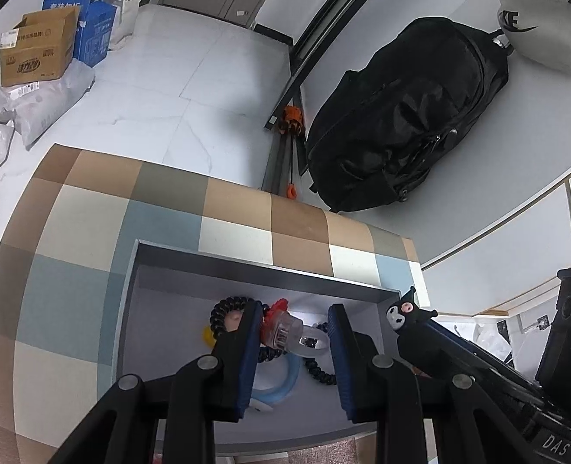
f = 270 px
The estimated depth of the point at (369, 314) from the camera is 0.202 m.
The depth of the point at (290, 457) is 0.138 m.
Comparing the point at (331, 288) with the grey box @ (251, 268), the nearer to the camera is the grey box @ (251, 268).
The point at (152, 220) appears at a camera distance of 0.187 m.
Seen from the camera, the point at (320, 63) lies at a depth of 1.124 m.
